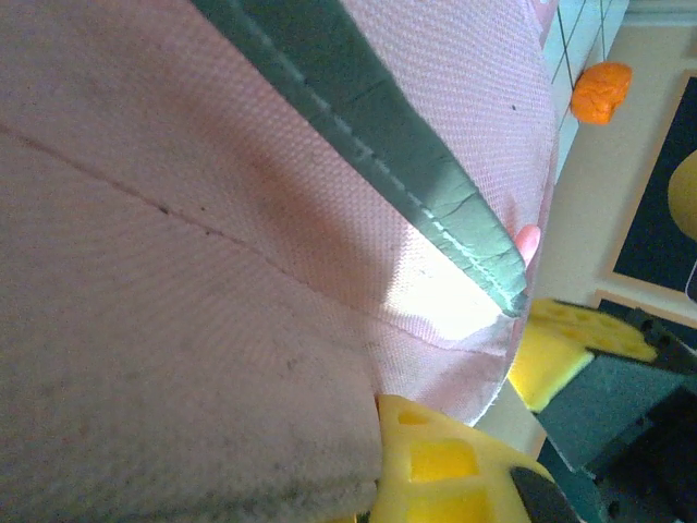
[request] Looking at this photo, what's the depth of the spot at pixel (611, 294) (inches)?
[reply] 25.1 inches
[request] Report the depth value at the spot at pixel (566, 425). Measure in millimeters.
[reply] 175 millimeters
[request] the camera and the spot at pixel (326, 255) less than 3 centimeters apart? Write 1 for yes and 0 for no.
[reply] 0
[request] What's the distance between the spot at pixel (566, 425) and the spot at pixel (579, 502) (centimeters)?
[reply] 57.6 centimeters
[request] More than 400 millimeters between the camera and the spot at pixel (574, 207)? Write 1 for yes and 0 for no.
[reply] 1
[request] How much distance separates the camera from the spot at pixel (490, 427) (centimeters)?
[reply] 69.1 centimeters
